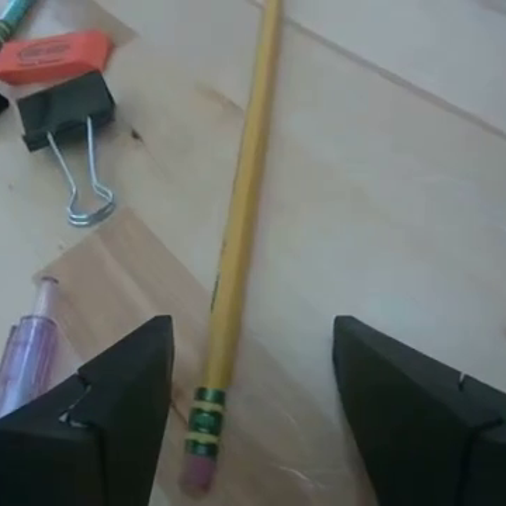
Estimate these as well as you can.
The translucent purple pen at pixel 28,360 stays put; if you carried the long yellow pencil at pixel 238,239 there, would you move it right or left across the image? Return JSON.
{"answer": "left"}
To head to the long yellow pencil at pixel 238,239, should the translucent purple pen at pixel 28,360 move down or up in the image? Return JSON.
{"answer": "up"}
